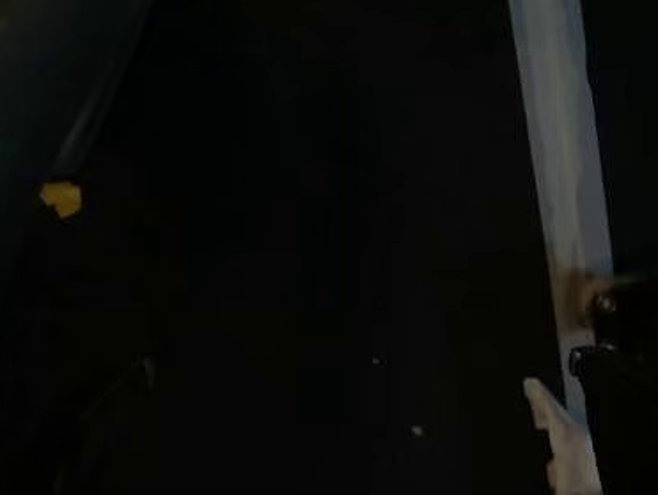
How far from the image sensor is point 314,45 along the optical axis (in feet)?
1.421

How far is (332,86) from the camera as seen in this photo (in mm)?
436

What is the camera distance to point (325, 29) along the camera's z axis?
0.431 m

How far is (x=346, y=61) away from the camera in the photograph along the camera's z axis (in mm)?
433

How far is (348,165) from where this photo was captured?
1.458 feet
